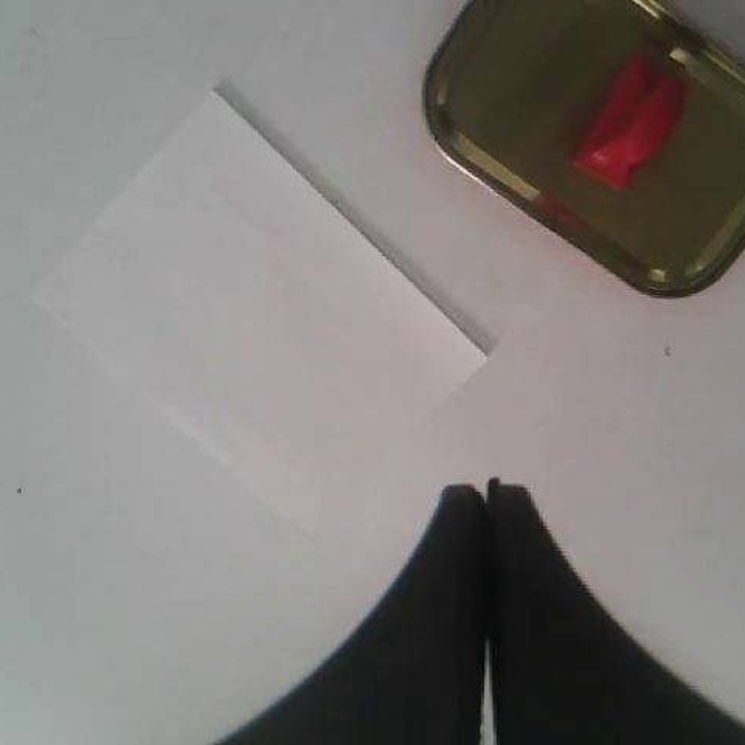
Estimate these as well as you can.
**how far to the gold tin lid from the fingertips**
205 mm

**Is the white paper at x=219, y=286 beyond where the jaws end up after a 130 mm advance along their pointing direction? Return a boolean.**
true

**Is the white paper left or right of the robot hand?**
left

